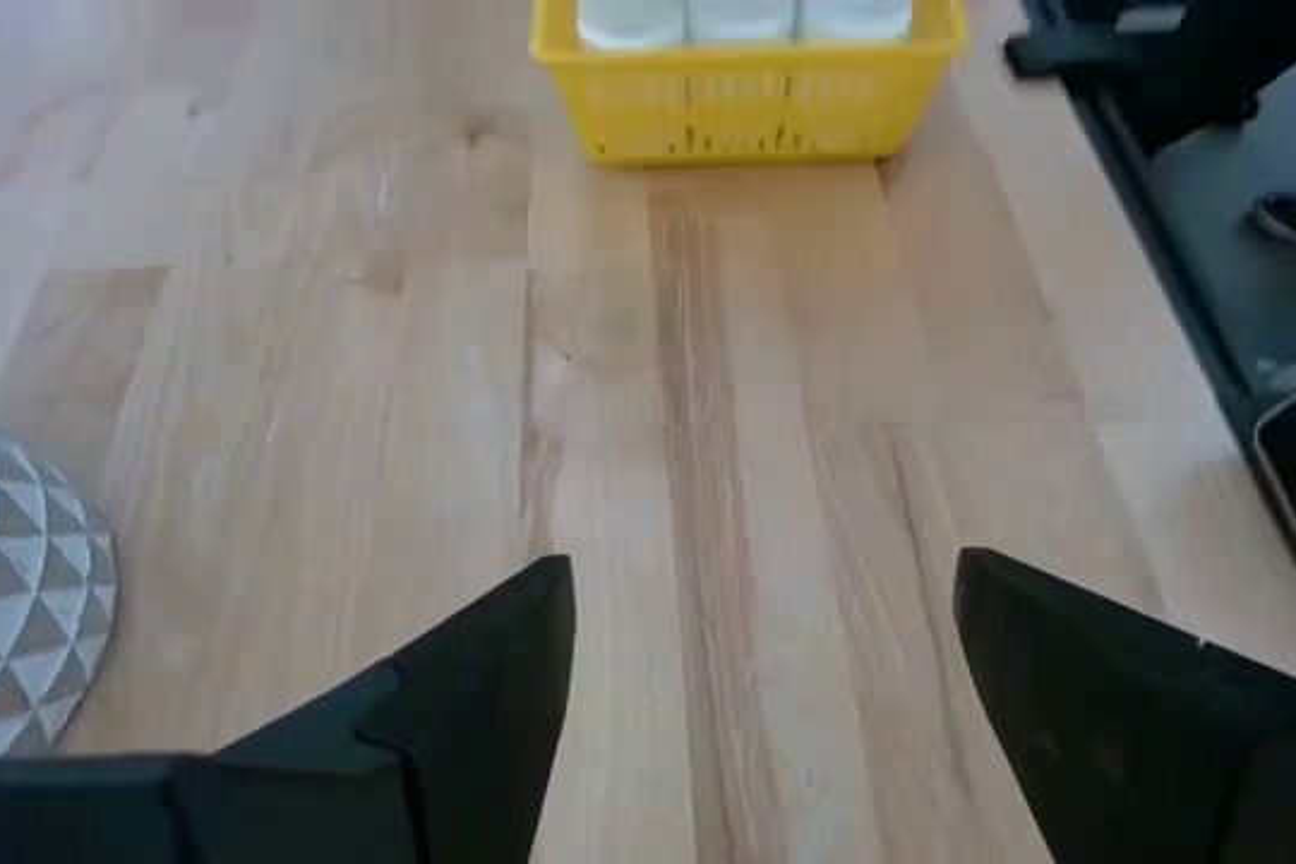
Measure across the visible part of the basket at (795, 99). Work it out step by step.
True span ≈ 13.8 cm
Edge pixels: (555, 82), (934, 82)
Apparent span = 934 − 555 = 379 px
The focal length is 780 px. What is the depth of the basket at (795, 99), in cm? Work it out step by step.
Depth = focal length × true span ÷ apparent span = 780 × 13.8 ÷ 379 = 28.4 cm
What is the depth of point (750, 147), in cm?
31.2
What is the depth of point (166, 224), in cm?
30.9
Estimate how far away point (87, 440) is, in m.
0.259
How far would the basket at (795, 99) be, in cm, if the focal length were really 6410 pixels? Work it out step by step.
Depth = focal length × true span ÷ apparent span = 6410 × 13.8 ÷ 379 = 233.4 cm
